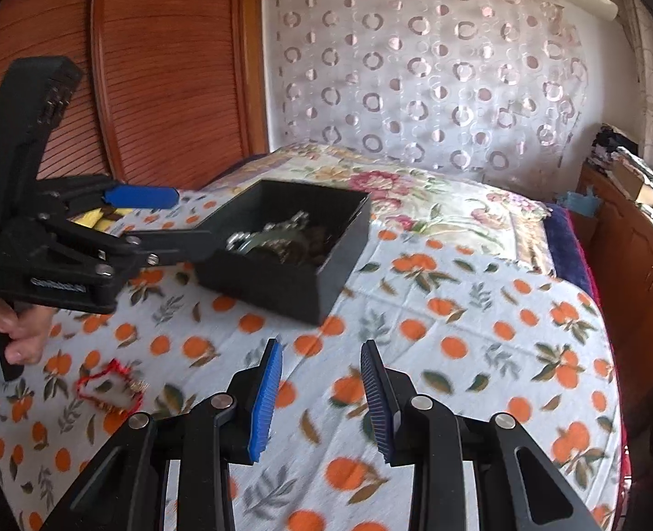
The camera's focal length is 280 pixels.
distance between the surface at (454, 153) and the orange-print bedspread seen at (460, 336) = 194.6 cm
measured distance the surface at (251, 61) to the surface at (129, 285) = 217.4 cm
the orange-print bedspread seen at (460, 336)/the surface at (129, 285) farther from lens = the surface at (129, 285)
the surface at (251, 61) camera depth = 169.3 cm
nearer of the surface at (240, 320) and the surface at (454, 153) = the surface at (240, 320)
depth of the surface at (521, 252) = 75.1 cm
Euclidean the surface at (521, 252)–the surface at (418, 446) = 91.9 cm
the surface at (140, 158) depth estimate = 78.8 cm
